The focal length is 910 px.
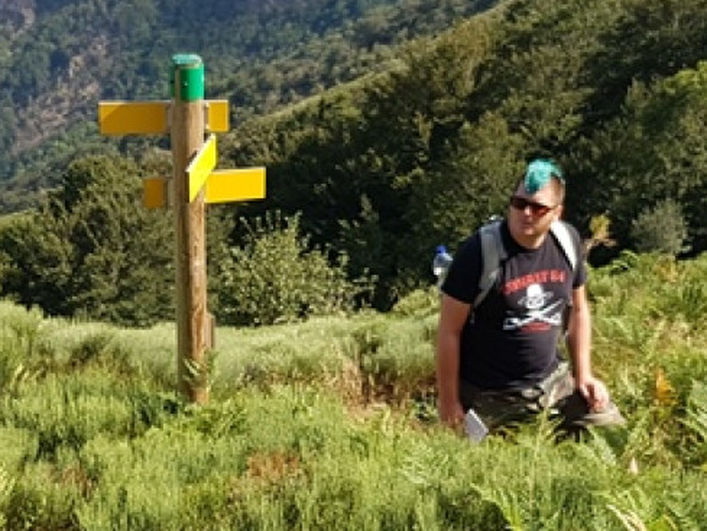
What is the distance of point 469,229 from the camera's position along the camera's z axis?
76.1 ft

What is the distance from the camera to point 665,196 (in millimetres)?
21446

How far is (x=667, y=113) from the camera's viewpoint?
934 inches

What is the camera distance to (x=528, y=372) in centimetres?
453

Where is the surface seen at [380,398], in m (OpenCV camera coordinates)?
(0.18, 0.93, 6.65)

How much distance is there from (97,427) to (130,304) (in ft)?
76.5

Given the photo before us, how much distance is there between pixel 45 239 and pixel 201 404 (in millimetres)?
24960

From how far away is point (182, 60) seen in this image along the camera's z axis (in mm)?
4950

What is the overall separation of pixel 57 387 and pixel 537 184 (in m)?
3.09

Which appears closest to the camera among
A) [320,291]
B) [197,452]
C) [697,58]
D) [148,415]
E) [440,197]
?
[197,452]

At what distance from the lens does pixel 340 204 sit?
29050mm

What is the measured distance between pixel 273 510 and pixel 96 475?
118 cm

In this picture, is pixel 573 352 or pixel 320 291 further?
pixel 320 291

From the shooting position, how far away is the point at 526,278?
435 cm

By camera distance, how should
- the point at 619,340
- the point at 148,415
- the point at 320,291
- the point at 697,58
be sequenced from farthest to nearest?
the point at 697,58 → the point at 320,291 → the point at 619,340 → the point at 148,415

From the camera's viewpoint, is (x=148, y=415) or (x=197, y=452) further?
(x=148, y=415)

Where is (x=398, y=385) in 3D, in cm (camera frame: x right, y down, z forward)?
(32, 88, 697)

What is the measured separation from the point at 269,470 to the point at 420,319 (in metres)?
6.05

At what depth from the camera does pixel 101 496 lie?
3.61 m

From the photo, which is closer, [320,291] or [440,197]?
[320,291]

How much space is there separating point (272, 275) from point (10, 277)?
1418 cm

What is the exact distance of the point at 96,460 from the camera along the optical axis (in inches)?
164

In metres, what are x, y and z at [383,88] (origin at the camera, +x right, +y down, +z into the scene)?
(0.95, -5.58, 28.47)
